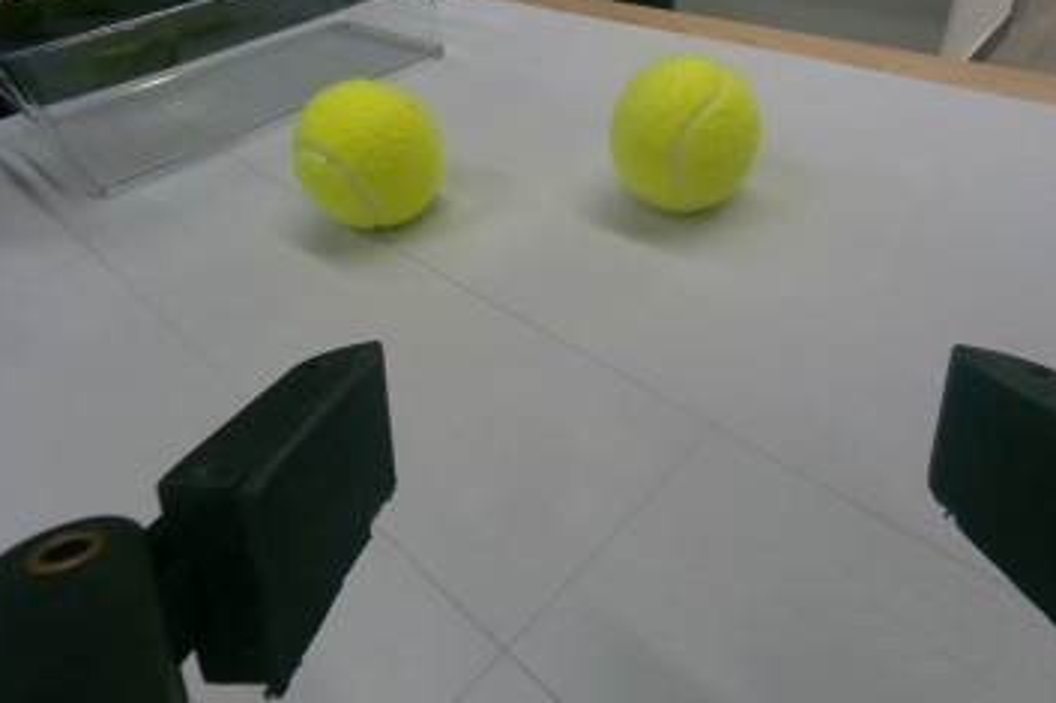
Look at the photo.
- Tell me how wide the yellow-green tennis ball seen at (x=366, y=133) is.
A: 1.6 inches
B: 2.4 inches
- B: 2.4 inches
- What's the depth to the yellow-green tennis ball seen at (x=366, y=133)?
A: 10.8 inches
B: 16.1 inches
- A: 10.8 inches
